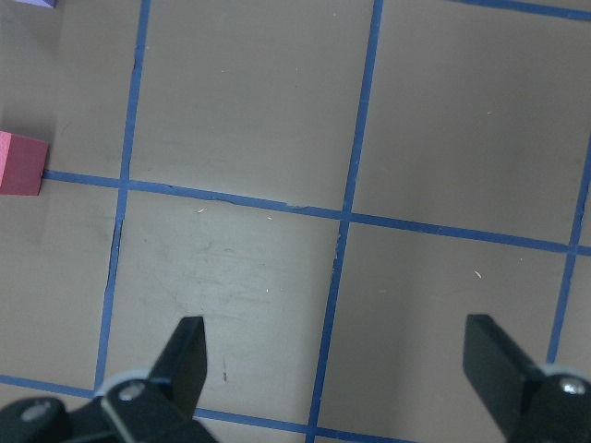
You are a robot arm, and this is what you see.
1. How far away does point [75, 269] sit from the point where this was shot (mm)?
Its depth is about 469 millimetres.
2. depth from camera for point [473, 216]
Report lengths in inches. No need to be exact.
18 inches.
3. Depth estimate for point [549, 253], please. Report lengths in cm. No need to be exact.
45 centimetres.
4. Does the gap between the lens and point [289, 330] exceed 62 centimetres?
no
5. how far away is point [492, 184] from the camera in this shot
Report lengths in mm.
Around 449 millimetres.
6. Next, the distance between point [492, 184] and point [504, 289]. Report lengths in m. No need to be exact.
Looks like 0.11 metres.
